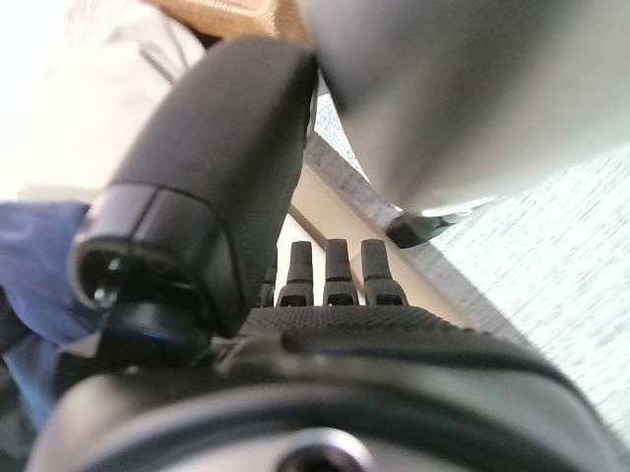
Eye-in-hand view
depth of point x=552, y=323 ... 50 cm
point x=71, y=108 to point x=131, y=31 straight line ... 21 cm
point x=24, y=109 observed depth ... 43 cm
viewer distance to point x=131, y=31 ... 52 cm
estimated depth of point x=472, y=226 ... 53 cm
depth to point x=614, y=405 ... 48 cm
